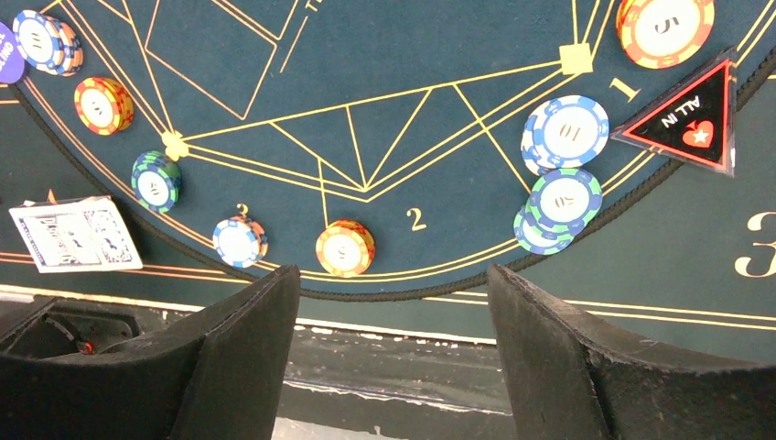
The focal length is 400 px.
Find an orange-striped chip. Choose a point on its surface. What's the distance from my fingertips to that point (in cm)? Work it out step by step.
Where the fingertips would meet: pixel (390, 296), depth ≈ 14.8 cm
Orange-striped chip: pixel (346, 240), depth ≈ 28.4 cm
Ahead = object depth - fingertip depth = 28.4 - 14.8 = 13.6 cm
Right of the fingertips ≈ -3.3 cm
Down from the fingertips ≈ -1.5 cm
Total distance = √(ahead² + right² + down²) = √(13.6² + (-3.3)² + (-1.5)²) = 14.1 cm
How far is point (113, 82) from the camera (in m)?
0.299
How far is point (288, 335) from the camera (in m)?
0.135
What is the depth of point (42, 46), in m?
0.290
